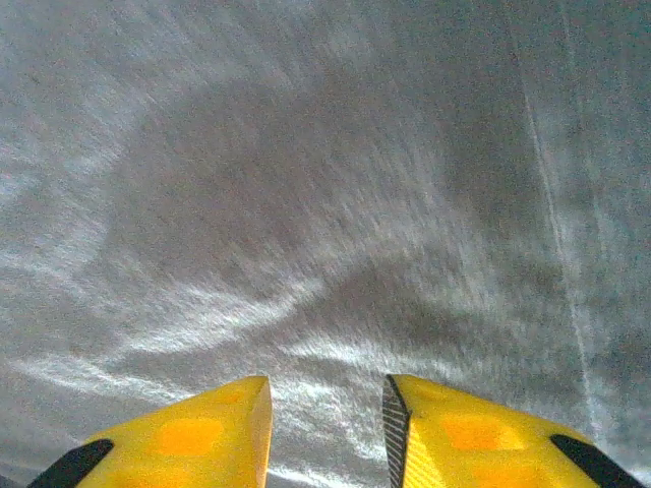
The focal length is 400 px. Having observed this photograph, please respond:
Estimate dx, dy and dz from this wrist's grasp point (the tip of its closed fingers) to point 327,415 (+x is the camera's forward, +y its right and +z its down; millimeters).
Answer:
(32, 0, 18)

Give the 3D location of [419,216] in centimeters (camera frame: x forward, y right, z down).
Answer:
(7.8, 1.9, -0.6)

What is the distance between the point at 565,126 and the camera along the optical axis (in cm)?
6.1

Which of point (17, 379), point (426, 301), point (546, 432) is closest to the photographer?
point (546, 432)

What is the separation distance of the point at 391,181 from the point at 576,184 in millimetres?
31

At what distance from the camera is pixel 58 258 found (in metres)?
0.133

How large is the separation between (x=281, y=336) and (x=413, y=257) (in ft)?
0.157

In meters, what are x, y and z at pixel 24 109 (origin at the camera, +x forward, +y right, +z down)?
(0.102, -0.076, -0.035)

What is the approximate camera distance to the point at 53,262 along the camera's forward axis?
0.136 metres

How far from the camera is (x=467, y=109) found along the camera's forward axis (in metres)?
0.065

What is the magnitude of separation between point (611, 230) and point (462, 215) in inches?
0.95

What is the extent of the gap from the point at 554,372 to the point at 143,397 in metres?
0.152

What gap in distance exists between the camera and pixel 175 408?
74 mm

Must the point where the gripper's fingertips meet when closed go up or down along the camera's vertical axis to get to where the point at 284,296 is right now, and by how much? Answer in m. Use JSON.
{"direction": "up", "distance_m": 0.022}

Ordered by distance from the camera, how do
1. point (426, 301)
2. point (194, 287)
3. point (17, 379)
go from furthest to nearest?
point (17, 379)
point (194, 287)
point (426, 301)

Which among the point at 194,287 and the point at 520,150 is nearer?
the point at 520,150

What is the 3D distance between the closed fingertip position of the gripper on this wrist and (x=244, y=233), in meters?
0.043

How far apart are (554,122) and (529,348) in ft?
0.158

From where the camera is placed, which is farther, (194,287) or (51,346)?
(51,346)

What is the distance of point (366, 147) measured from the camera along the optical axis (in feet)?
0.245

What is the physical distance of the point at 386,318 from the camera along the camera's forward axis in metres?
0.095

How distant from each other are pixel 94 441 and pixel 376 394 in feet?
0.234

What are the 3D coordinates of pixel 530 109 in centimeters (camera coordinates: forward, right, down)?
(6.2, 3.3, -2.1)

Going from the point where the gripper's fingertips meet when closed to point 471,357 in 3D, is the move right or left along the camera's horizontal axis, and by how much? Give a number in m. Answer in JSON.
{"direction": "right", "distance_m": 0.033}

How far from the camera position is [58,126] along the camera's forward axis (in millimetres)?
101

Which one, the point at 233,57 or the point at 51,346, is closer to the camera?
the point at 233,57

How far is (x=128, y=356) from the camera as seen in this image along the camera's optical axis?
15.1 cm
